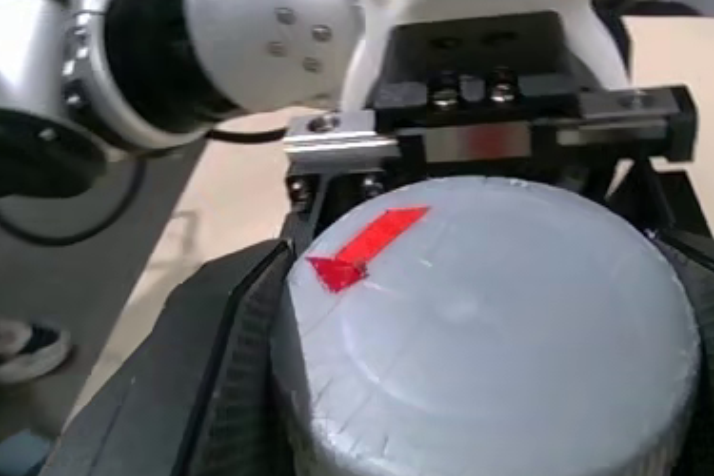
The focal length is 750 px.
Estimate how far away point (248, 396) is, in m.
0.071
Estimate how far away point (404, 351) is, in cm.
7.6
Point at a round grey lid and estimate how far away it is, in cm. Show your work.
Position in the image: (482, 336)
Opposite edges: (276, 328), (687, 403)
Size in the image = sqrt((687 - 276)^2 + (403 - 328)^2) = 418 px
Real size: about 4.2 cm
Distance from the camera = focal length * real size / size in the image = 750 * 4.2 / 418 = 7.5 cm
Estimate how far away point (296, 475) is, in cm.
8.1
